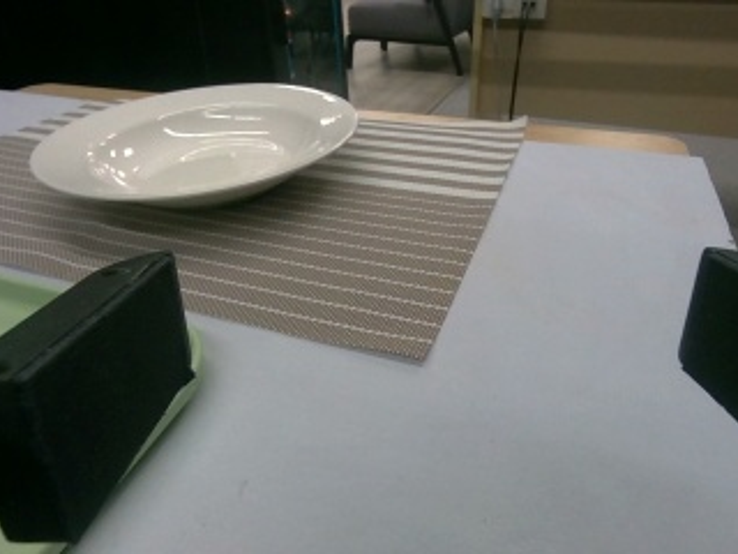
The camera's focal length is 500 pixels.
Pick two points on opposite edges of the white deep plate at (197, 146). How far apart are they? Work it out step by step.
Real size ≈ 19.6 cm
Opposite edges: (31, 168), (353, 127)
Size in the image = √((353 − 31)² + (168 − 127)²) = 325 px
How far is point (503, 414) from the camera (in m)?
0.19
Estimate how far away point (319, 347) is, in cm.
21.9
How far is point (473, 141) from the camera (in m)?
0.41
